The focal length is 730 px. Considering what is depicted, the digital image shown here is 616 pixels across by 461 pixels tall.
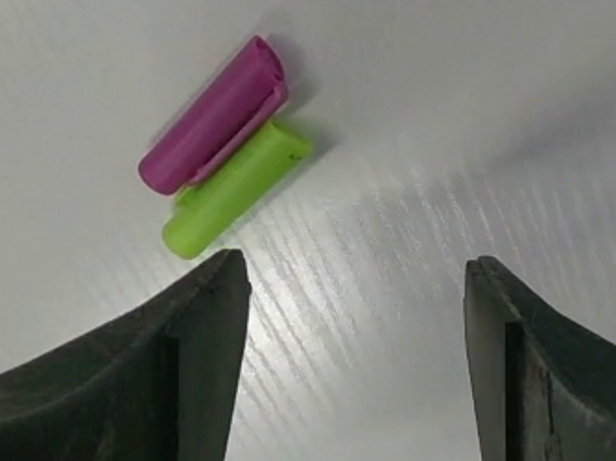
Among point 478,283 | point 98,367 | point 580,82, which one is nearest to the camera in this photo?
point 98,367

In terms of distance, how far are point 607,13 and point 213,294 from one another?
0.346 feet

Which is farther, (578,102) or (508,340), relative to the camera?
(578,102)

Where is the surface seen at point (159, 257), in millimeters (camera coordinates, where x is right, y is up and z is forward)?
(-37, -6, 189)

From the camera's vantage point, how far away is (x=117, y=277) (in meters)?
0.192

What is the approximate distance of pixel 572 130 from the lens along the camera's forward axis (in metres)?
0.164

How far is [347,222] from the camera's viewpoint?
0.179 meters

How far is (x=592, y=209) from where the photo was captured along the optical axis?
17.1cm

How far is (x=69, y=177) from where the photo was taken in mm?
183

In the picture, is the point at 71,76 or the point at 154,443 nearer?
the point at 154,443

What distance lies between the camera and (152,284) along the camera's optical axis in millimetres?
192

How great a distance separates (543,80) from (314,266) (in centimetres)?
7.2

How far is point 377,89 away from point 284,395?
0.288 ft

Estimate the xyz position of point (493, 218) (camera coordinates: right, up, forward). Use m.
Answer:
(0.046, 0.003, 0.175)

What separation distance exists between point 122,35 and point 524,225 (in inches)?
4.14

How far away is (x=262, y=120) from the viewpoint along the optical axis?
0.541 feet

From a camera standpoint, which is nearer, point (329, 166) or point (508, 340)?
point (508, 340)

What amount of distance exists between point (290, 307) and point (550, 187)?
7.2 cm

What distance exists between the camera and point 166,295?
4.78 inches

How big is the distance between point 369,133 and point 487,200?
0.033 m

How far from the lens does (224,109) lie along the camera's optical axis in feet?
0.531

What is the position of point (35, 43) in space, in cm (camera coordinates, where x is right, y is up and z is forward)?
(-6.2, 4.3, 17.0)

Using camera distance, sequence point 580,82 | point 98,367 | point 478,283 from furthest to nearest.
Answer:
point 580,82, point 478,283, point 98,367
